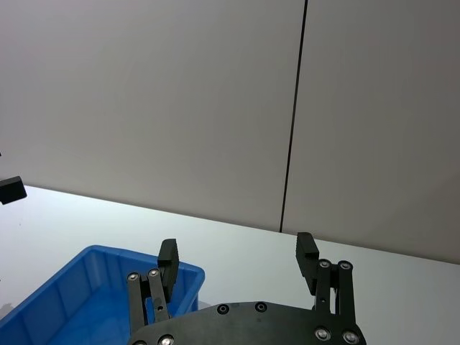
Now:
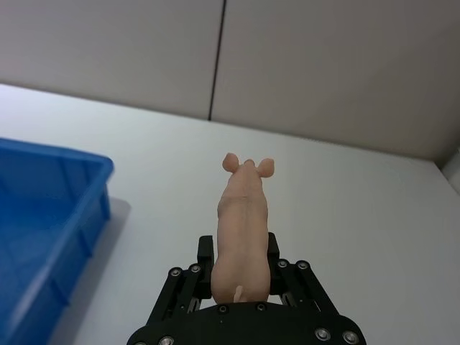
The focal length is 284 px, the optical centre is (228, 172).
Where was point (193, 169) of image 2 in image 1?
[267, 278]
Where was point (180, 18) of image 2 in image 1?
[255, 154]
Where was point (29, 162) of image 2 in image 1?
[145, 270]
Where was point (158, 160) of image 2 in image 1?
[237, 269]
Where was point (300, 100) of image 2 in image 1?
[363, 214]
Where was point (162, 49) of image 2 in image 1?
[241, 176]
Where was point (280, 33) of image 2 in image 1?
[337, 161]
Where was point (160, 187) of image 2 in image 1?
[239, 294]
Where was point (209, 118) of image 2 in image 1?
[280, 230]
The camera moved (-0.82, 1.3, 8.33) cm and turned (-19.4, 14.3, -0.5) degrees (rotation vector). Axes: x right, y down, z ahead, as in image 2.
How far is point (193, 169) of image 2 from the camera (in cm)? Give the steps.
In image 1: (267, 278)
Lens distortion: small
With the camera's turn undone = (267, 278) rotated by (19.4, -14.3, 0.5) degrees = (194, 177)
Disparity in y = 177 - 169 = 8 px, too small to triangulate
Depth by eye ≈ 40.3 cm
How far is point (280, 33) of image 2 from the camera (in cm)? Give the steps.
In image 1: (337, 161)
Lens distortion: small
With the camera's turn undone = (337, 161) rotated by (19.4, -14.3, 0.5) degrees = (266, 64)
Disparity in y = 64 - 33 = 31 px
Pixels from centre = 64 - 172 = -108 px
Depth = (focal length · move down - pixels from centre · move ahead) / disparity = (284 · 1.3 - (-108) · 8.33) / 31 = (369.2 - (-899.64)) / 31 = 1268.84 / 31 = 40.9 cm
